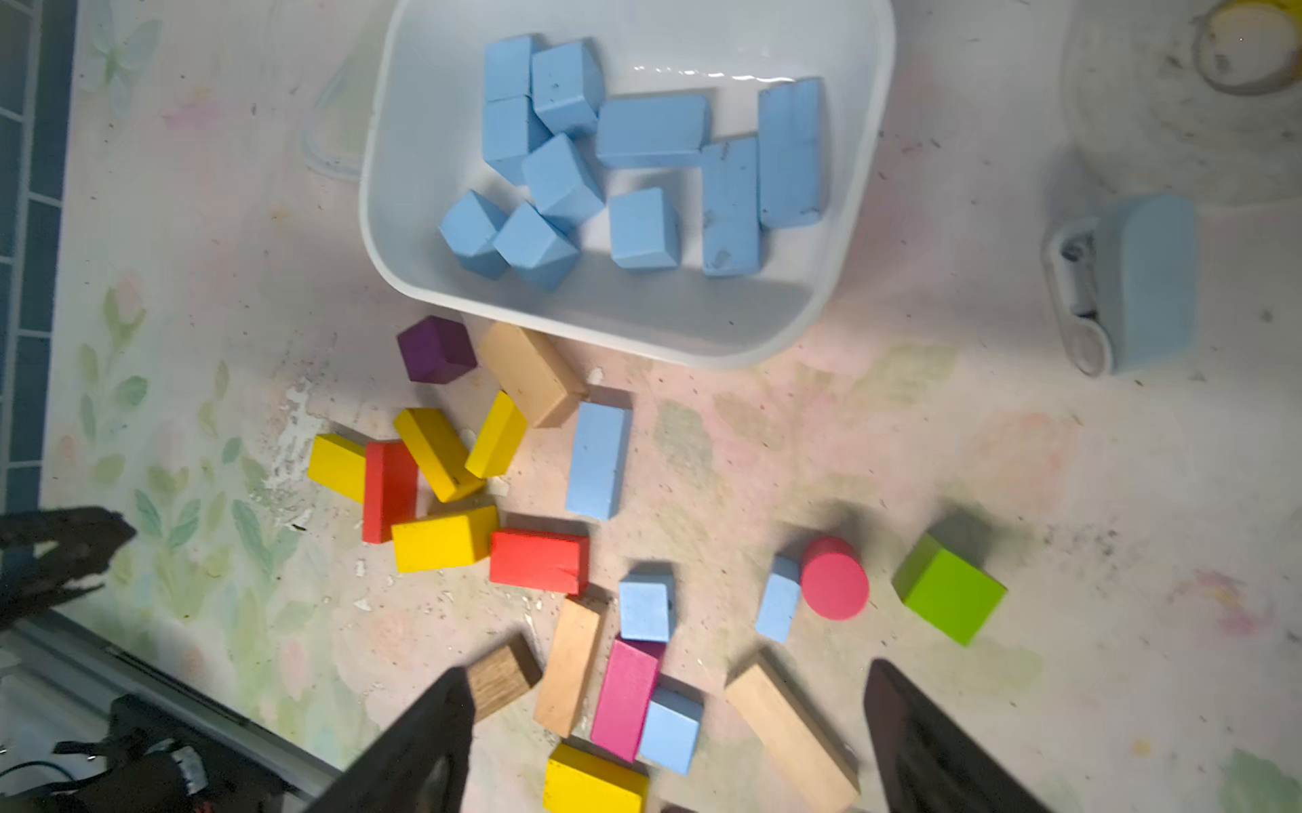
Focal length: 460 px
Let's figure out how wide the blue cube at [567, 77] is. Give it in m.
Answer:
0.040 meters
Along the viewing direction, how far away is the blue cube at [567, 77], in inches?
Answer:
9.7 inches
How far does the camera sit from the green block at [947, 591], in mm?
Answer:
199 millimeters
